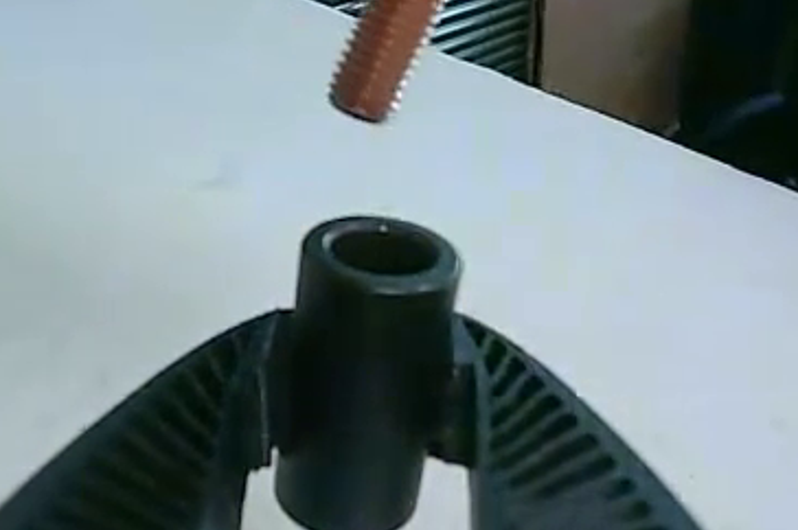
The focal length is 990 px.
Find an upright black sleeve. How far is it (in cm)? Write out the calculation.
Location: (369, 364)
Opposite edges: (270, 358), (452, 398)
Size in the image = √((452 − 270)² + (398 − 358)²) = 186 px
True size ≈ 2.3 cm
Distance from the camera = focal length × true size ÷ size in the image = 990 × 2.3 ÷ 186 = 12.2 cm
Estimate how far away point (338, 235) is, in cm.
12.9
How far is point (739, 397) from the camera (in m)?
0.340
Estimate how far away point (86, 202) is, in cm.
42.0
